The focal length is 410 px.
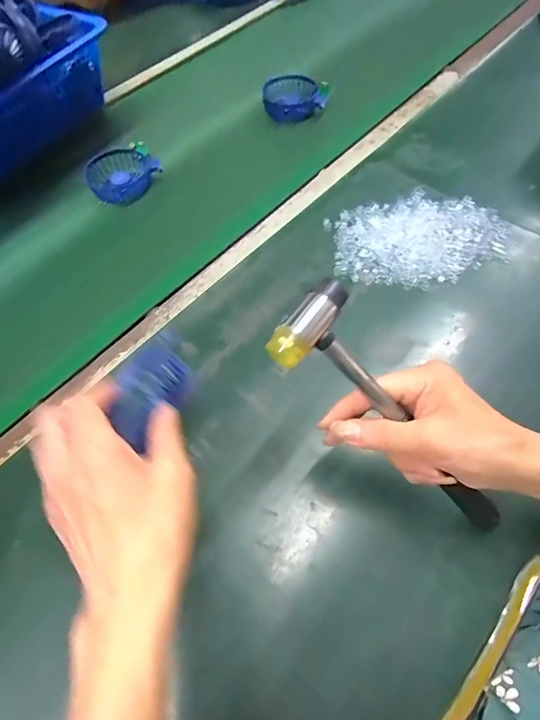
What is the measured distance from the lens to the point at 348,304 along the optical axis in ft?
1.499

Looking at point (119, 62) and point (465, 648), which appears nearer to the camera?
point (465, 648)

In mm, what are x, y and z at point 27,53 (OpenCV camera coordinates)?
(-316, -400, 537)

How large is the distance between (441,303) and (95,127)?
654mm

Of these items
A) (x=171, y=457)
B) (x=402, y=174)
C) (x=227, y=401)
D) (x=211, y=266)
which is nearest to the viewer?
(x=171, y=457)

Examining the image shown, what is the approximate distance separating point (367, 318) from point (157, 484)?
0.296 m

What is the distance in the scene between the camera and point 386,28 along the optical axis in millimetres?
1363

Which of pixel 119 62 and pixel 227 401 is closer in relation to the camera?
pixel 227 401

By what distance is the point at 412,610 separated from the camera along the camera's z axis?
1.061 ft

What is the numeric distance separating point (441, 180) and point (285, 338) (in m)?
0.462

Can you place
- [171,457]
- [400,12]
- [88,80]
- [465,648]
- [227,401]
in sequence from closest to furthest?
[171,457] < [465,648] < [227,401] < [88,80] < [400,12]

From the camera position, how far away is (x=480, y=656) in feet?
0.992

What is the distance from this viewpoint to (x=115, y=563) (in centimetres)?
21.1

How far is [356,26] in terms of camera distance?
56.53 inches

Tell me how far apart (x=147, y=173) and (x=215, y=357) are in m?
0.313

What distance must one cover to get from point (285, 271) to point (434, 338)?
0.186 meters

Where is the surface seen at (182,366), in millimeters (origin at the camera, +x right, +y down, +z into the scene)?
(-91, 7, 429)

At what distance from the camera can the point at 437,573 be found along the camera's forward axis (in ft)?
1.087

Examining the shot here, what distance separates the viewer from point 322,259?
1.641ft

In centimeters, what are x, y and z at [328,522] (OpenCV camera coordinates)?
(5.0, 13.8, 34.9)

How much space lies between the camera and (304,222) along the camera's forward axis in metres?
0.530

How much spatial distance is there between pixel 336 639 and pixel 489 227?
1.544 feet
